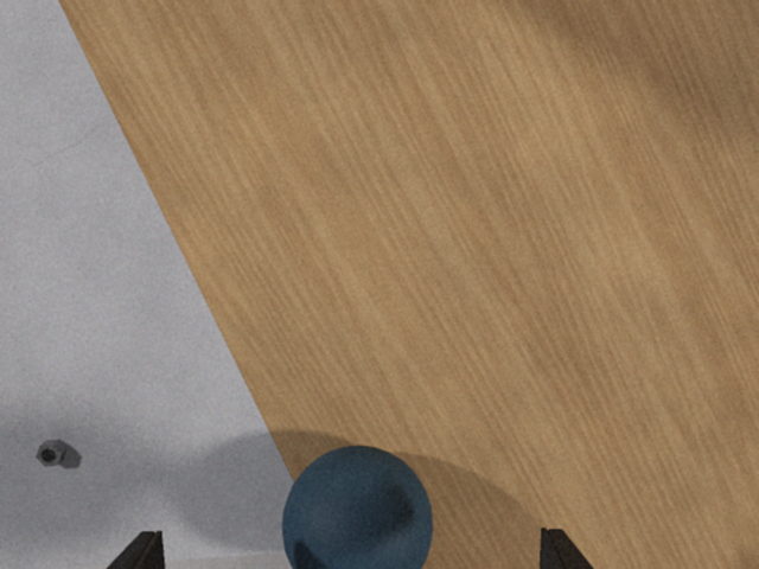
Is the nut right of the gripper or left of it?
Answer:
Left.
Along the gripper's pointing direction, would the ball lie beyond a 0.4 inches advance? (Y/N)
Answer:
Y.
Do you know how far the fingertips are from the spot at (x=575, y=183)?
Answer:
About 5.9 inches.
